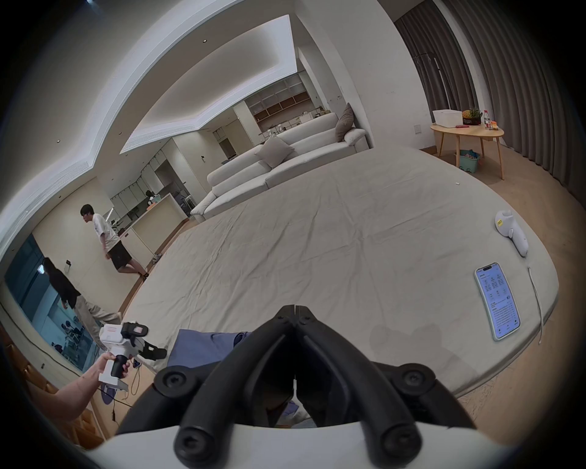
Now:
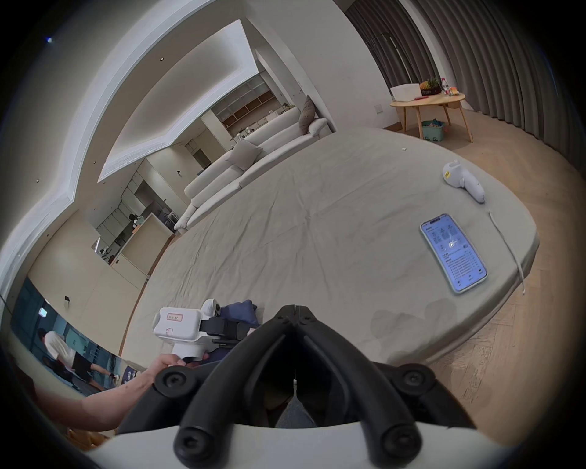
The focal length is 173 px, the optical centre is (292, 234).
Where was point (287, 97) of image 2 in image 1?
[323, 101]
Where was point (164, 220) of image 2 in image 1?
[180, 202]
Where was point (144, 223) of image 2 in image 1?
[160, 202]
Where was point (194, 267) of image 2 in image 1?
[215, 265]
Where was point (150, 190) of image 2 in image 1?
[171, 171]
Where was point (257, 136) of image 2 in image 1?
[290, 136]
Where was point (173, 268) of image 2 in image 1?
[188, 258]
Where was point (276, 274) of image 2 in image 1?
[324, 298]
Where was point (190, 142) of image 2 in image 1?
[218, 130]
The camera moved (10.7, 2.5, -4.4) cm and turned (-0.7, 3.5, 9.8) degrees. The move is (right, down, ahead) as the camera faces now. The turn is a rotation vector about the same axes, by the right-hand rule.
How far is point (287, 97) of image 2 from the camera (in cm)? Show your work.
In image 1: (323, 101)
Lens distortion: too large to triangulate
Estimated depth ≈ 304.2 cm
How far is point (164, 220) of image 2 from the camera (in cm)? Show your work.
In image 1: (180, 202)
Lens distortion: too large to triangulate
Estimated depth ≈ 452.6 cm
